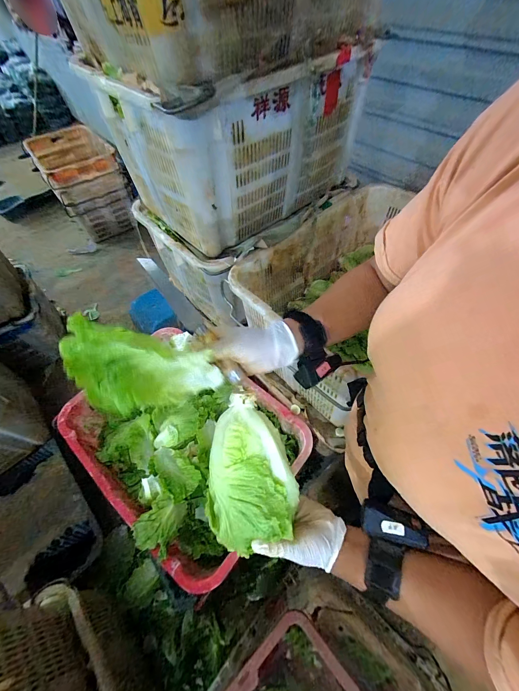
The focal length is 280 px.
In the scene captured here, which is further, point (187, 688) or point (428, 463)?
point (187, 688)

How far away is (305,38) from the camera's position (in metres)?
0.54

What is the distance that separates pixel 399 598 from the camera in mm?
294

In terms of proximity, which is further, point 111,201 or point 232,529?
point 111,201

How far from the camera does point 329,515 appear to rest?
35.8 cm

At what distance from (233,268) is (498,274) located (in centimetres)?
57.8

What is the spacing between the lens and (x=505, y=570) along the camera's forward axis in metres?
0.18

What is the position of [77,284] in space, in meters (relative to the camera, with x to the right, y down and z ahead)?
(-1.200, -0.405, 1.844)

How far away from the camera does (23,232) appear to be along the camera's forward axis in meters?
2.18

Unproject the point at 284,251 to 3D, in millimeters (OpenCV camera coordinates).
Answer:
(71, -271, 801)

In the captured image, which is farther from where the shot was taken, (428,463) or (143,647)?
(143,647)

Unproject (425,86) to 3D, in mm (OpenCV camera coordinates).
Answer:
(558, -868, 936)

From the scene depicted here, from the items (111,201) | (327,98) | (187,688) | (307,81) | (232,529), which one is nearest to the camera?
(232,529)

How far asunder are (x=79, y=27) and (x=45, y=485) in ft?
4.40

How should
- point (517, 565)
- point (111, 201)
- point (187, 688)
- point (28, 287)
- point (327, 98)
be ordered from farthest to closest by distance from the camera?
point (111, 201) > point (28, 287) > point (187, 688) > point (327, 98) > point (517, 565)

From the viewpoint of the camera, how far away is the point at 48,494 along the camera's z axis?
104.4 cm

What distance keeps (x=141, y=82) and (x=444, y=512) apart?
72.2 centimetres

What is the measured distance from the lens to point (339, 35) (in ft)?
1.96

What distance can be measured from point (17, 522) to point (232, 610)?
0.84 meters

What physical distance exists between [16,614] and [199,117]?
3.492 ft

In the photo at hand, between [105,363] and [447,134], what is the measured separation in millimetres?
1370

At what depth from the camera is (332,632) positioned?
0.55 m

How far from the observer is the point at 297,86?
57.7cm
